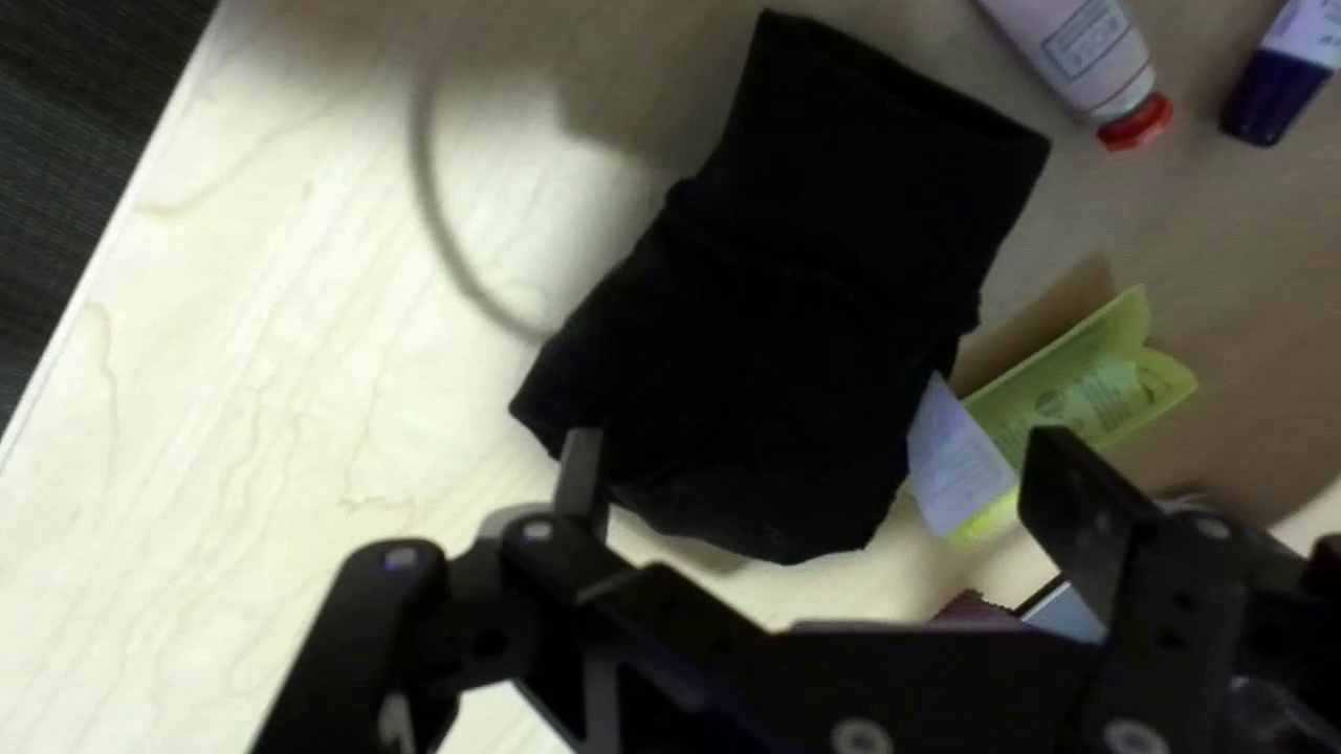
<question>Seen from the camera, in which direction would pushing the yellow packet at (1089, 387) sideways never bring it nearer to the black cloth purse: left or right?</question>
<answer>right</answer>
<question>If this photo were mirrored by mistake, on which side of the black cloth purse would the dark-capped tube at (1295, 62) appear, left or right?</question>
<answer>left</answer>
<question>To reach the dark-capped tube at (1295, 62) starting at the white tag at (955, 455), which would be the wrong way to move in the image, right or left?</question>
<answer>left</answer>
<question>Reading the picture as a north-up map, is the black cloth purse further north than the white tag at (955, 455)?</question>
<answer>yes</answer>
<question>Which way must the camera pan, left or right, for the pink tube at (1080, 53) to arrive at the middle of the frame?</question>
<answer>right</answer>
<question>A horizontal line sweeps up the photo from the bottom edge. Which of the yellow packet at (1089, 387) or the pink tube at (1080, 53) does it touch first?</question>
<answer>the yellow packet</answer>
